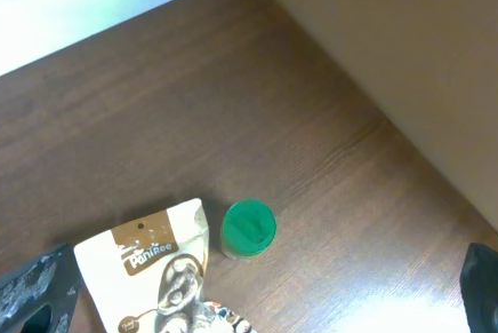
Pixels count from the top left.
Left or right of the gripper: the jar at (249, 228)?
Left
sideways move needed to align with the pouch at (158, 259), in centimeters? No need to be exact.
15 centimeters to the left
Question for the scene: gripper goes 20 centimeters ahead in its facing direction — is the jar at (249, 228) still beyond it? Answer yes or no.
Yes
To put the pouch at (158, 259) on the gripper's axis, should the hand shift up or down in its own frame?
Down
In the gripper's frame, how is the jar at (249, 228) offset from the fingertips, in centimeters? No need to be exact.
3 centimeters to the left; 23 centimeters down; 29 centimeters forward
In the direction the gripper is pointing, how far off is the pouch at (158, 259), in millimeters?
280 millimeters
